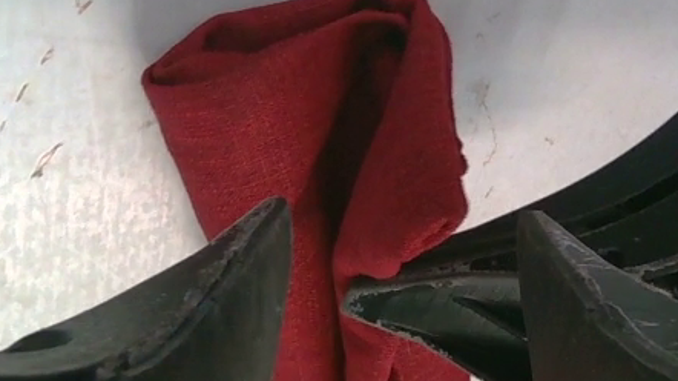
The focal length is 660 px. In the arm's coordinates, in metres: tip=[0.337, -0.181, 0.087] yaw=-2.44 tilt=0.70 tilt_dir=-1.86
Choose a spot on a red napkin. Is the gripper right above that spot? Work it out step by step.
Red napkin: at (296, 92)
Spot straight below the gripper: (296, 131)
Error right in the picture ~ 0.001 m
Error up in the picture ~ 0.011 m
Picture right, in the arm's axes = (cos(yaw), sin(yaw)) = (cos(-2.44), sin(-2.44)) = (-0.764, -0.645)
Picture up, in the arm's axes = (-sin(yaw), cos(yaw)) = (0.645, -0.764)
Move = error right * picture right + error up * picture up = 0.001 * (-0.764, -0.645) + 0.011 * (0.645, -0.764) = (0.006, -0.009) m
Target = tip + move = (0.337, -0.181) + (0.006, -0.009) = (0.343, -0.190) m
Length of the move = sqrt(0.006**2 + (-0.009)**2) = 0.011 m
Lined up (within 0.02 m)? 0.011 < 0.02, so yes
